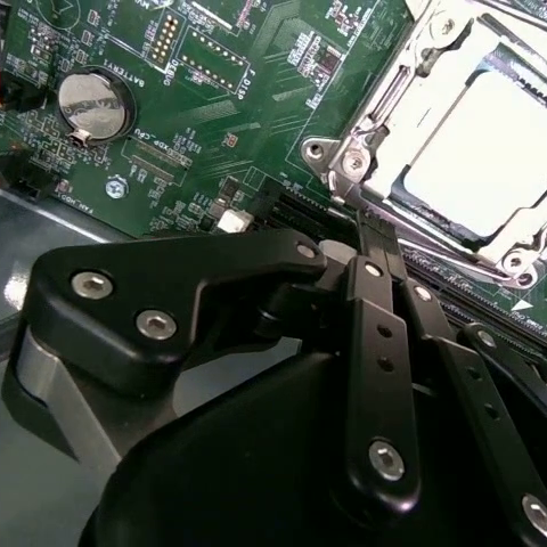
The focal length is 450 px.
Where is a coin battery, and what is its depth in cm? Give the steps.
Position in the image: (94, 101)
Edge pixels: (86, 67), (107, 140)
Size in pixels = √((107 - 86)² + (140 - 67)²) = 76 px
Physical size ≈ 2.2 cm
Depth = focal length × physical size / size in pixels = 450 × 2.2 / 76 = 13.0 cm
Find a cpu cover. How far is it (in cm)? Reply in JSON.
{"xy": [415, 80], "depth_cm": 13.2}
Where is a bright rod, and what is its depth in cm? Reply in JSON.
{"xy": [459, 255], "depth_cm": 16.5}
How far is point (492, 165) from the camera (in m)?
0.144
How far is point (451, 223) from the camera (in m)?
0.157
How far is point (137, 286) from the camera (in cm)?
7.8
